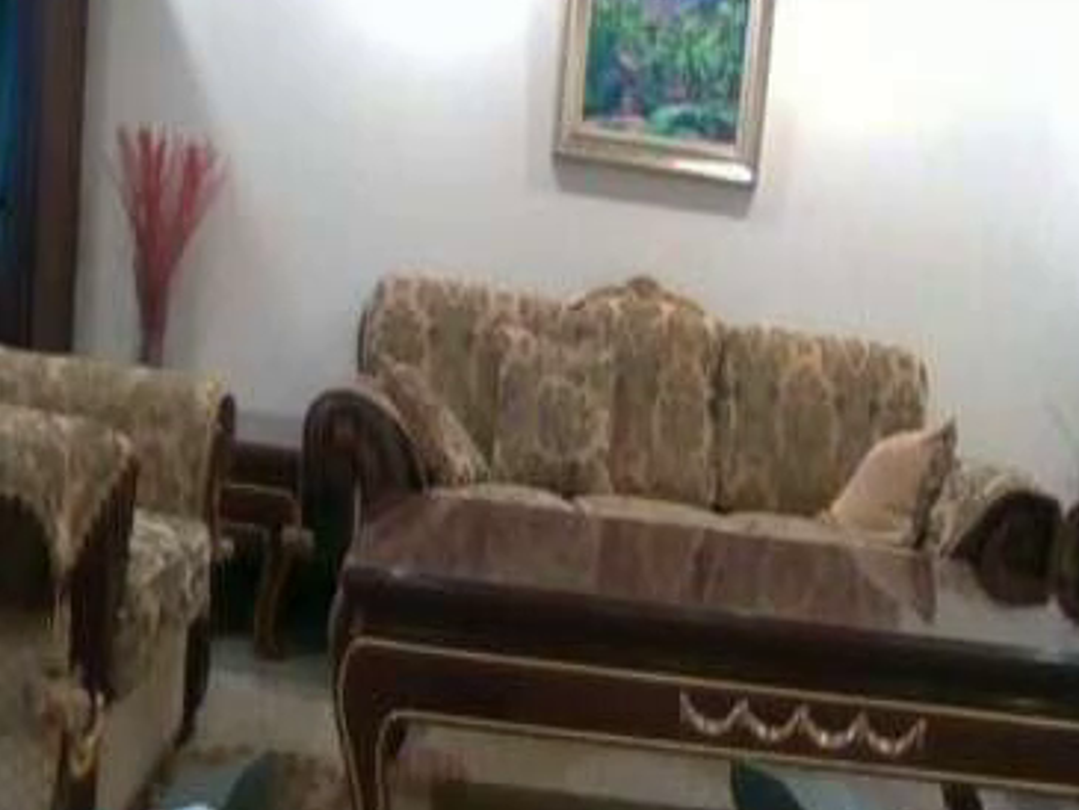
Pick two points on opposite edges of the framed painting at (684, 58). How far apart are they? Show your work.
Real size: about 78.6 cm
Opposite edges: (563, 46), (766, 67)
Size in the image = sqrt((766 - 563)^2 + (67 - 46)^2) = 204 px
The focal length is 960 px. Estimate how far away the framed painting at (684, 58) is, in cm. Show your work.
Depth = focal length * real size / size in the image = 960 * 78.6 / 204 = 369.9 cm
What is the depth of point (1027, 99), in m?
3.735
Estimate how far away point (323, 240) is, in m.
3.708
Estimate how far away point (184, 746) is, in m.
2.332
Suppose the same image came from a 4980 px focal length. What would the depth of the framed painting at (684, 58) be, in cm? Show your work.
Depth = focal length * real size / size in the image = 4980 * 78.6 / 204 = 1918.8 cm
